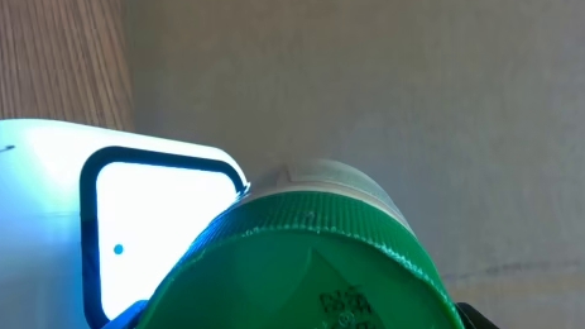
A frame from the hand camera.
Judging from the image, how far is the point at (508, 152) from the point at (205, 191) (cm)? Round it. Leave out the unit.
16
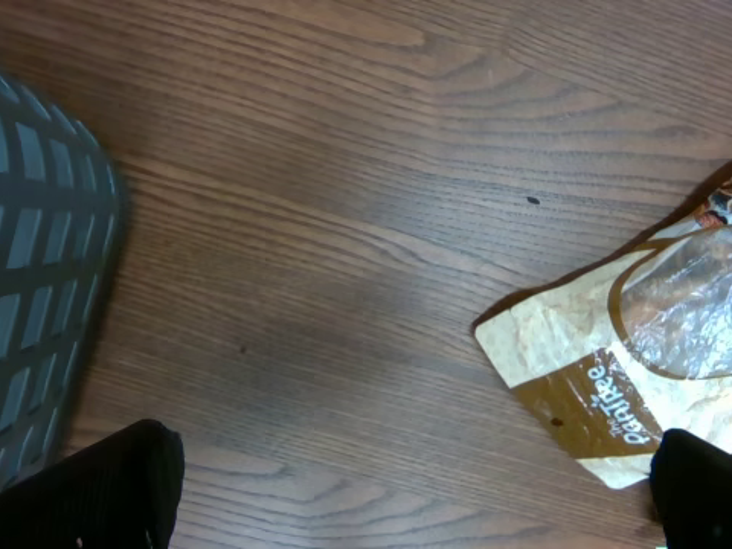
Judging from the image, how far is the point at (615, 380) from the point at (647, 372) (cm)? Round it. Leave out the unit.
2
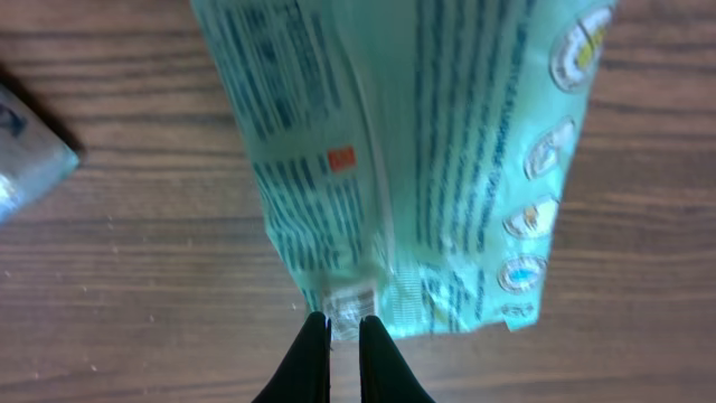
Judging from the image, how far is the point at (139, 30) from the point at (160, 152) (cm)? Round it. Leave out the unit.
3
